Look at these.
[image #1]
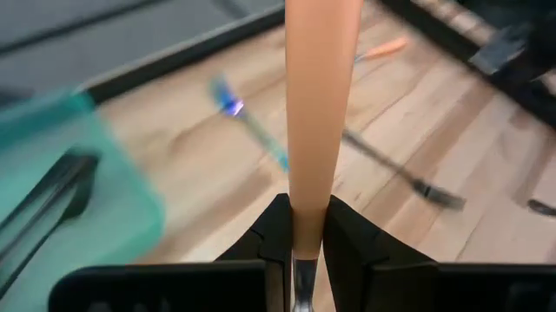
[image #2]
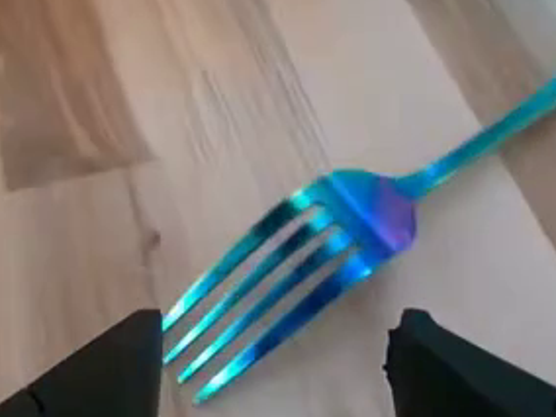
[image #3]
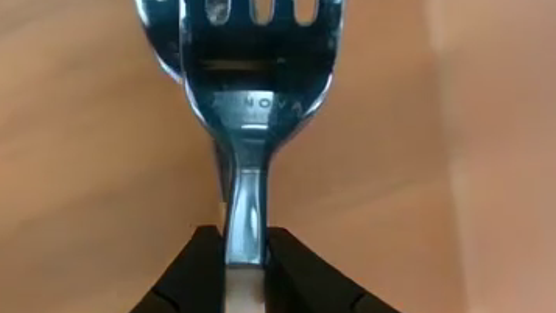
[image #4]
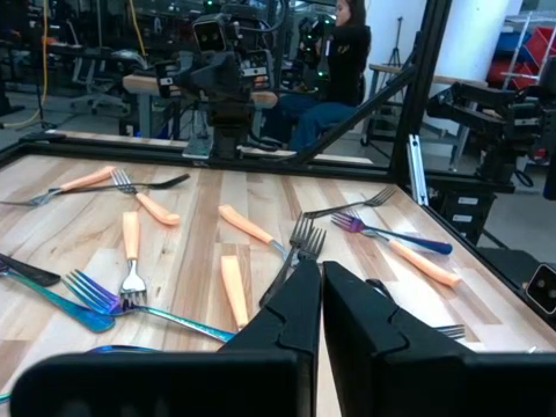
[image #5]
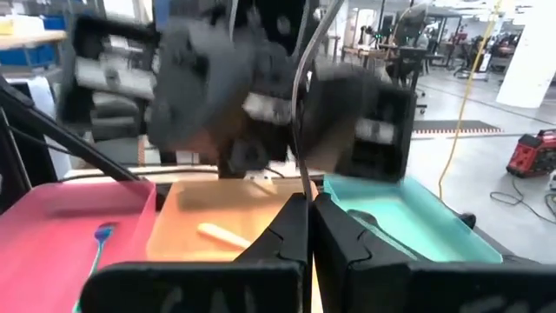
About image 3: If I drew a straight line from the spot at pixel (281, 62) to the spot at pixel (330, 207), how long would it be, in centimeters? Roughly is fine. 5
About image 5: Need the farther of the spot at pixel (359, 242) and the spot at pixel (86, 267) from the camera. spot at pixel (86, 267)
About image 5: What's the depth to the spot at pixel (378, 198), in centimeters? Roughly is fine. 62
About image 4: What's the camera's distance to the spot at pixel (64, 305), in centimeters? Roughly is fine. 34
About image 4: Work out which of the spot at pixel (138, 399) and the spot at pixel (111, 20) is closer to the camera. spot at pixel (138, 399)
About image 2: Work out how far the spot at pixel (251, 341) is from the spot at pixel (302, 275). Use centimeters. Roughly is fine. 2
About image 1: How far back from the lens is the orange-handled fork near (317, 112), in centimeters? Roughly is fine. 8
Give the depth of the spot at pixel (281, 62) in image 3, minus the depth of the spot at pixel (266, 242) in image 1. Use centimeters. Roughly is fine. 3
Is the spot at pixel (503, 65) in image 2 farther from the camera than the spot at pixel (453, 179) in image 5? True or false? false
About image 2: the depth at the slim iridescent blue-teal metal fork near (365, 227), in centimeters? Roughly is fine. 14
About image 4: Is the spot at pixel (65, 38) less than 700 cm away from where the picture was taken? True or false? true
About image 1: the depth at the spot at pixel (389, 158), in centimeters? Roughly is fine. 41
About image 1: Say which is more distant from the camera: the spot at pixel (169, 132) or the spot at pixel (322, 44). spot at pixel (169, 132)
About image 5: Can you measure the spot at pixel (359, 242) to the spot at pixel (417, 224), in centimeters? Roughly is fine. 54
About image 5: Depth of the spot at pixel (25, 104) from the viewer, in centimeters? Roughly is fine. 42
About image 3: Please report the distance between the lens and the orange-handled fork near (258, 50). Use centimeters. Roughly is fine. 10
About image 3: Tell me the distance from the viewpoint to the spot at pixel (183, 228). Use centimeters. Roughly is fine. 13
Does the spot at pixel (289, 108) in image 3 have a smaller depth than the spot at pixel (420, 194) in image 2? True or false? true
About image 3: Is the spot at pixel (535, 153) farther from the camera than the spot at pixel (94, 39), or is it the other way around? spot at pixel (535, 153)
